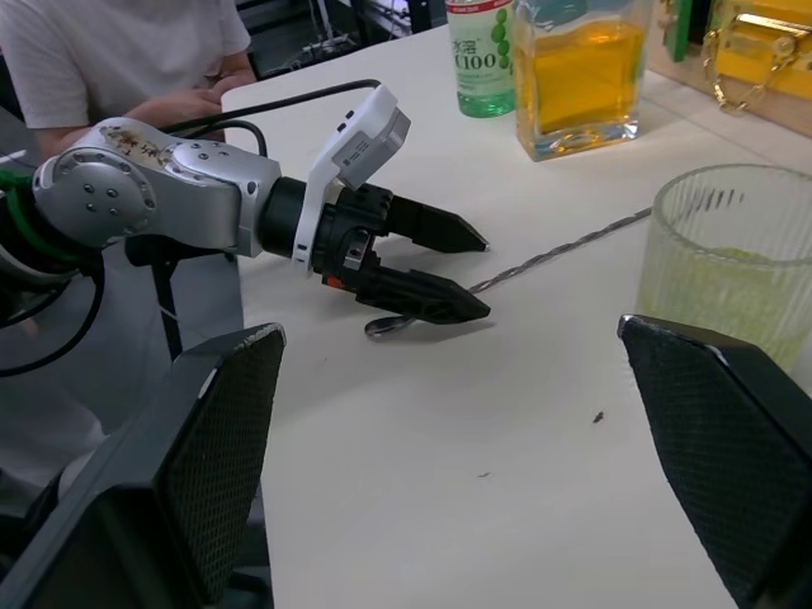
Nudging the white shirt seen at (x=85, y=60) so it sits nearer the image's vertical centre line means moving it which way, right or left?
right
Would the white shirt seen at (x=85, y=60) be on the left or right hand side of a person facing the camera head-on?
right
